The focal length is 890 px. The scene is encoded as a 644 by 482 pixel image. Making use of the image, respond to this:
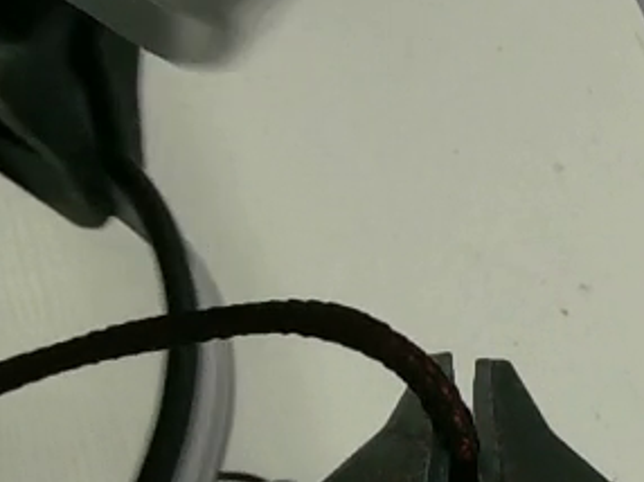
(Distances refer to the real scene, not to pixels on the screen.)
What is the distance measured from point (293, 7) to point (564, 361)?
0.293 meters

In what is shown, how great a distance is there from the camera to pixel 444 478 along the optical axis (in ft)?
0.295

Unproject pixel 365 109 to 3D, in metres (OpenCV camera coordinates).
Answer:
(0.030, -0.086, 0.582)

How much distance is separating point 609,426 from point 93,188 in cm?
43.1

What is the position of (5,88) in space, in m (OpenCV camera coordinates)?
(-0.061, -0.030, 0.184)

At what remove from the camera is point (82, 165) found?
0.227 meters

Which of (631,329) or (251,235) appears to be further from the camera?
(631,329)

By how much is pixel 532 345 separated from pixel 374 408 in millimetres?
122

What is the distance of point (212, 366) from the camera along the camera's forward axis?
0.221 metres

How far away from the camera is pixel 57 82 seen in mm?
199

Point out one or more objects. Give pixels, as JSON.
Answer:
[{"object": "thin black cable", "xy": [190, 332]}]

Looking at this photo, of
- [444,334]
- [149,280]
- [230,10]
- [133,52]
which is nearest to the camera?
[230,10]

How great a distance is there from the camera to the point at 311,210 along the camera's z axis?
1.778 ft

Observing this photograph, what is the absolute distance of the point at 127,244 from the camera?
0.493m

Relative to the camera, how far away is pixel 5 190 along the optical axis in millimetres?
480

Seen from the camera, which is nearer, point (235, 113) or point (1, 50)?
point (1, 50)

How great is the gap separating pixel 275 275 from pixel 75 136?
305 millimetres

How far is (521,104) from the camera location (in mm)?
635
